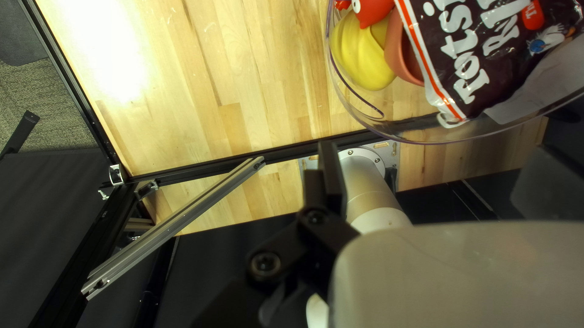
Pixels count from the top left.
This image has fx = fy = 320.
the metal strut at (182, 215) z-depth:
0.458 meters
the point at (181, 74) z-depth:
0.482 meters
the point at (370, 204) z-depth:
0.446 meters
the point at (192, 169) z-depth:
0.563 meters
the point at (174, 248) z-depth:
0.926 meters
the point at (189, 290) z-depth:
0.800 meters
camera-to-point at (65, 98) distance:
1.406 meters
